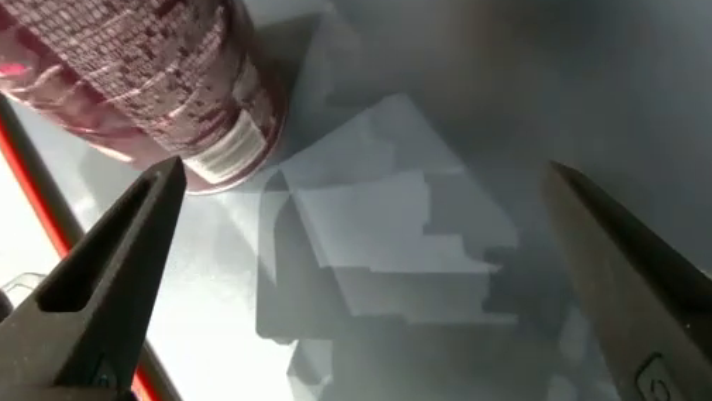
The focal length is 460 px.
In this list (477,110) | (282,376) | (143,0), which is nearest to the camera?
(143,0)

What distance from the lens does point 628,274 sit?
0.089m

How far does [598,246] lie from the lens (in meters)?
0.098

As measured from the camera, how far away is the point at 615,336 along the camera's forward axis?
0.094m

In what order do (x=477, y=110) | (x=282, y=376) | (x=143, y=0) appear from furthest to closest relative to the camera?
(x=477, y=110) > (x=282, y=376) > (x=143, y=0)

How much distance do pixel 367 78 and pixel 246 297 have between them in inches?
4.14

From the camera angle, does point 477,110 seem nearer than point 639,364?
No

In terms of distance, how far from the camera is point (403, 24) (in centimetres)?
20.6

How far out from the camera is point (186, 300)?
0.594ft

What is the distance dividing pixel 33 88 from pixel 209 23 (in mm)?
39

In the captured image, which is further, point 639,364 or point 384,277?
point 384,277

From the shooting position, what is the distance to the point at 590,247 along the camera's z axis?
0.333 ft

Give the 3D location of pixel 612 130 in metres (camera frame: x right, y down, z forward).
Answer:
(0.107, -0.029, 0.197)

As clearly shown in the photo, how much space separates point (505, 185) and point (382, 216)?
52 mm

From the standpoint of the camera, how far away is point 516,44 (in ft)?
0.671

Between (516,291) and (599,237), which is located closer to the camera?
(599,237)

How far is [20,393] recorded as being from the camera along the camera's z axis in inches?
2.35

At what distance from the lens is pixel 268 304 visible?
180 millimetres

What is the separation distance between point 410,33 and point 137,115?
13.3 centimetres

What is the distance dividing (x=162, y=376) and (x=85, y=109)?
0.116 m

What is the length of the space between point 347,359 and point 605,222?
0.359ft

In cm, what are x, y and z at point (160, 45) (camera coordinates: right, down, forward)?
(-4.2, -3.3, 9.5)

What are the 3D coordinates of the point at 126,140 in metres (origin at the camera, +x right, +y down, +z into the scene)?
(-0.064, -0.017, 0.124)
